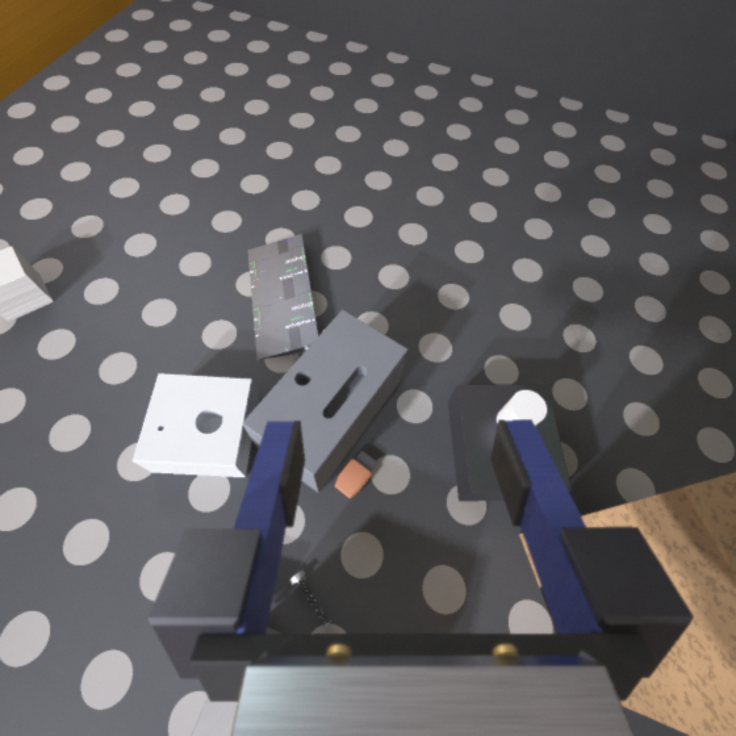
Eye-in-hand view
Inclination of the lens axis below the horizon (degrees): 63
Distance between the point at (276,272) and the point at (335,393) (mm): 153
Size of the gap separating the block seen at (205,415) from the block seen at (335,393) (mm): 5
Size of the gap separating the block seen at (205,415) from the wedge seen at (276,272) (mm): 31
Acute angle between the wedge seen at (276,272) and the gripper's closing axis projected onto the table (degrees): 79
